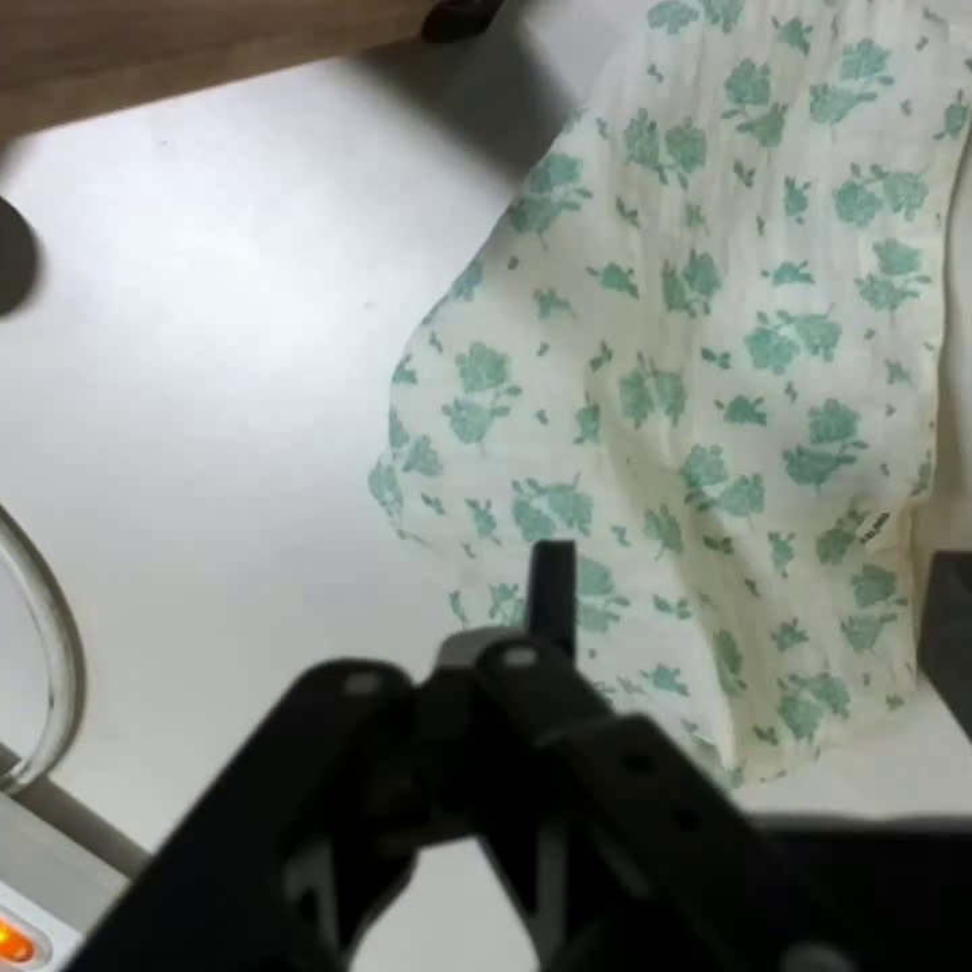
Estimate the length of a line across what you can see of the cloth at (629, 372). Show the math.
Physical size ~ 16.1 cm
Endpoints: (405, 348), (938, 406)
Apparent size = sqrt((938 - 405)**2 + (406 - 348)**2) = 536 px
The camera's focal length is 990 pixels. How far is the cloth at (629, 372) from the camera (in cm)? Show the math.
Distance = focal length * physical size / apparent size = 990 * 16.1 / 536 = 29.7 cm
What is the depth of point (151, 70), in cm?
16.5
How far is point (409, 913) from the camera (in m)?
0.370
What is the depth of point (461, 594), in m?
0.327
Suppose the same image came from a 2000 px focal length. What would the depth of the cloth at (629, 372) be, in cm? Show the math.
Distance = focal length * physical size / apparent size = 2000 * 16.1 / 536 = 60.1 cm
